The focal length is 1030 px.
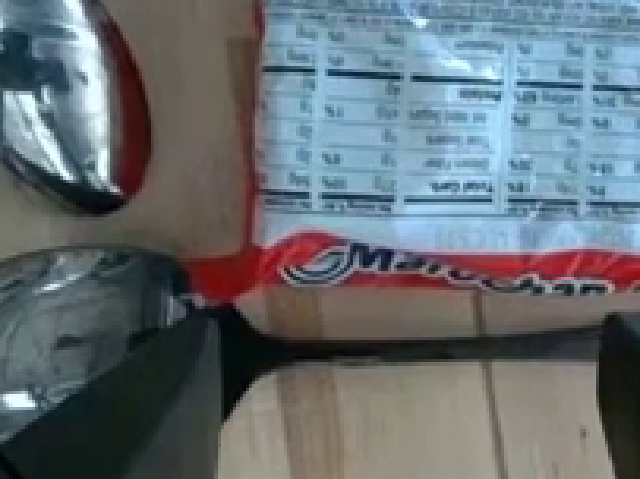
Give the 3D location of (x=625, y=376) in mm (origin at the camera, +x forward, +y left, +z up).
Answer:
(110, -33, -15)

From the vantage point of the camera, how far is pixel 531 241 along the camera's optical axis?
0.633ft

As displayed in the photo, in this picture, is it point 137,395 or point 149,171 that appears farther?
point 149,171

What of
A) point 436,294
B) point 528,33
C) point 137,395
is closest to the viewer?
point 137,395

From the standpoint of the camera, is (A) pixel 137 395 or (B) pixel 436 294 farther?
(B) pixel 436 294

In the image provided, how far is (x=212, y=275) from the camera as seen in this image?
19.6 centimetres

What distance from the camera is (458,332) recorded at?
216mm

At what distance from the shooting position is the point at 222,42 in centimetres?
20.8

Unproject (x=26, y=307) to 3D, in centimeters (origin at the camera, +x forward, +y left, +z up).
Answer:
(17.4, 4.9, -1.1)

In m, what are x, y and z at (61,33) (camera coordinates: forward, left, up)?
(0.191, 0.048, 0.039)

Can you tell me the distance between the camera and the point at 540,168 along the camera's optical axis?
0.190 metres

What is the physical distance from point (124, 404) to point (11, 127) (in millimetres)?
119

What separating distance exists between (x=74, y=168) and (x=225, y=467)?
66mm

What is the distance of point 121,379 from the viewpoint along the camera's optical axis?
9.0cm

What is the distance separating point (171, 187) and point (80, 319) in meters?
0.040

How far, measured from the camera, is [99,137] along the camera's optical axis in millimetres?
196

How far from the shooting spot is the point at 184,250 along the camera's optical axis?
20.6cm

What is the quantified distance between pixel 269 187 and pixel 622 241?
0.069 meters

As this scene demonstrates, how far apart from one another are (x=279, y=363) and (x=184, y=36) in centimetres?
6.9

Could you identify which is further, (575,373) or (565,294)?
(575,373)

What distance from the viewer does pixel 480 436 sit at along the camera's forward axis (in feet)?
0.717

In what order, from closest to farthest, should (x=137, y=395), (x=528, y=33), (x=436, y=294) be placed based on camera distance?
(x=137, y=395) → (x=528, y=33) → (x=436, y=294)

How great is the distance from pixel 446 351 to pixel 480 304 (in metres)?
0.012
